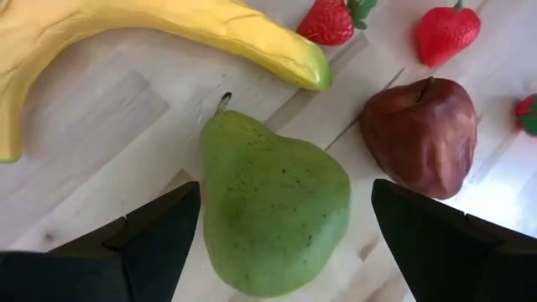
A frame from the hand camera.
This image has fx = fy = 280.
If a tool must reach the yellow banana at (172, 16) from the side facing the dark red apple at (420, 133), is that right or left, from the camera's view? right
If the gripper ignored the item closer to the image's bottom edge, which of the yellow banana at (172, 16) or the dark red apple at (420, 133) would it pick? the yellow banana
Rotate the picture 270 degrees clockwise. Does the dark red apple at (420, 133) end up above or below the yellow banana at (172, 16)? above
